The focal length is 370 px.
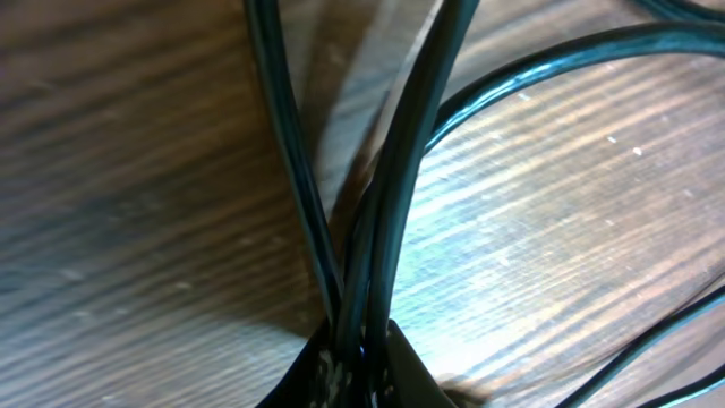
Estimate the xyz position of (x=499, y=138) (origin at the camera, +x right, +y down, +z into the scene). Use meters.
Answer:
(0.029, -0.014, 0.080)

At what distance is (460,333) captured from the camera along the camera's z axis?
11.1 cm

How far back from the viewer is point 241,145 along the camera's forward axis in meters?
0.066

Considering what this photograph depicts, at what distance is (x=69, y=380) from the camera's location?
0.083 m

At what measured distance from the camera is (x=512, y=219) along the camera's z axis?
9.2 cm

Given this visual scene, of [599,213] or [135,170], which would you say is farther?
[599,213]

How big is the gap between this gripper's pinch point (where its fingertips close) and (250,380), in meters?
0.032

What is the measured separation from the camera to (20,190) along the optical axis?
2.40 inches

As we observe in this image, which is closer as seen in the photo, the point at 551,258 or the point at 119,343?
the point at 119,343

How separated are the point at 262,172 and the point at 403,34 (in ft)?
0.117

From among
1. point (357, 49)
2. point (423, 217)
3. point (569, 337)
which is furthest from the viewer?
point (569, 337)

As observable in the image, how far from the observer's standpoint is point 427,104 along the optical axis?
6.6 cm

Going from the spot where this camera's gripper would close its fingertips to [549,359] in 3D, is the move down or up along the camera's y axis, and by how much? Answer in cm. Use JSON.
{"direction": "down", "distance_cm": 2.2}

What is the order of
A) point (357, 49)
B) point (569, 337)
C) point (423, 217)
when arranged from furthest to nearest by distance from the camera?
point (569, 337), point (423, 217), point (357, 49)

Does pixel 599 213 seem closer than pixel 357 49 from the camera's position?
No

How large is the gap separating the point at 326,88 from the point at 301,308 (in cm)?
5.3

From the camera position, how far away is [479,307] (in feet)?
0.351

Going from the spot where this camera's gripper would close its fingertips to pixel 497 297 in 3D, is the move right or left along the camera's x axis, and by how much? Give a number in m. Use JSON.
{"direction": "right", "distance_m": 0.040}

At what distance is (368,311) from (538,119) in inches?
2.19

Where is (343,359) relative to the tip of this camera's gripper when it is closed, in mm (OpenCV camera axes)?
(-3, 0, -15)

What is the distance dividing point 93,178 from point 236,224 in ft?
0.083

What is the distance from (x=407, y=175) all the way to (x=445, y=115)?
0.014 metres

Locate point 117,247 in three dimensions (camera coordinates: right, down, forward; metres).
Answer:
(-0.047, 0.008, 0.070)

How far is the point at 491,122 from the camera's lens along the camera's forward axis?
0.077 m

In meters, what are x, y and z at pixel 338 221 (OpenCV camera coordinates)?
(-0.005, 0.004, 0.080)

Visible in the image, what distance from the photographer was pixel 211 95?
61 mm

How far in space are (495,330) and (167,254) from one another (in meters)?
0.095
